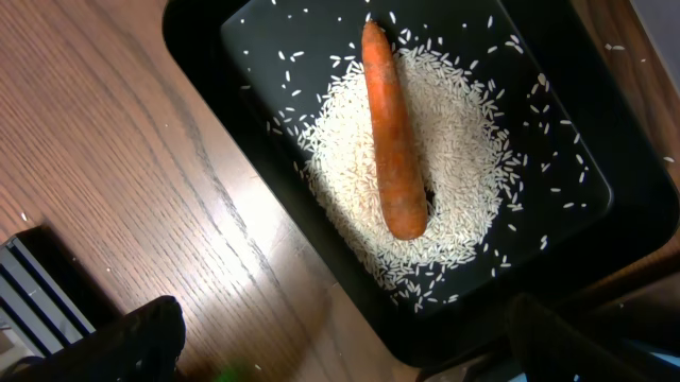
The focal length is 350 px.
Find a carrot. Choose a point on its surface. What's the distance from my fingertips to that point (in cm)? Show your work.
Where the fingertips would meet: pixel (339, 313), depth ≈ 9.5 cm
Carrot: pixel (400, 180), depth ≈ 20.7 cm
Forward = object depth - fingertip depth = 20.7 - 9.5 = 11.2 cm
Right of the fingertips ≈ 3.5 cm
Down from the fingertips ≈ -4.0 cm
Straight-line distance = sqrt(forward^2 + right^2 + down^2) = sqrt(11.2^2 + 3.5^2 + (-4.0)^2) = 12.4 cm
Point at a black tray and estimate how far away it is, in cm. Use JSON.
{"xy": [624, 226], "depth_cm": 21.6}
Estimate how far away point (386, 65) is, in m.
0.200
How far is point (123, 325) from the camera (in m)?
0.074
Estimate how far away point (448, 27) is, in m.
0.211
